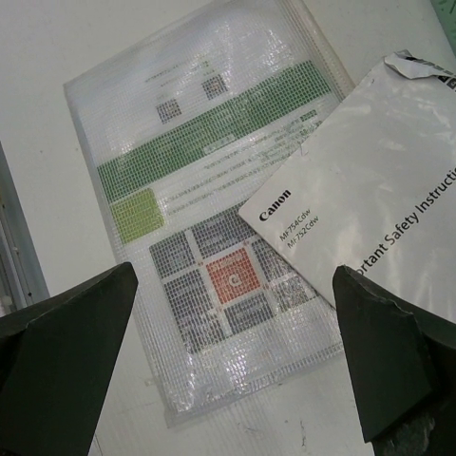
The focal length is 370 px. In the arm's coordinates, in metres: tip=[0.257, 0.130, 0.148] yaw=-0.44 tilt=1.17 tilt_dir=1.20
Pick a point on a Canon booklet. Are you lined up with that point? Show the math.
Canon booklet: at (421, 209)
Spot straight below the gripper: (270, 304)
Error right in the picture: about 0.108 m
Error up in the picture: about 0.063 m
Picture right, in the arm's axes = (cos(yaw), sin(yaw)) = (cos(-0.44), sin(-0.44)) = (0.905, -0.426)
Picture up, in the arm's axes = (-sin(yaw), cos(yaw)) = (0.426, 0.905)
Move = error right * picture right + error up * picture up = 0.108 * (0.905, -0.426) + 0.063 * (0.426, 0.905) = (0.125, 0.011) m
Target = tip + move = (0.257, 0.130) + (0.125, 0.011) = (0.382, 0.141) m
Length of the move = sqrt(0.125^2 + 0.011^2) = 0.125 m
Lined up (within 0.02 m)? 0.125 >= 0.02, so no
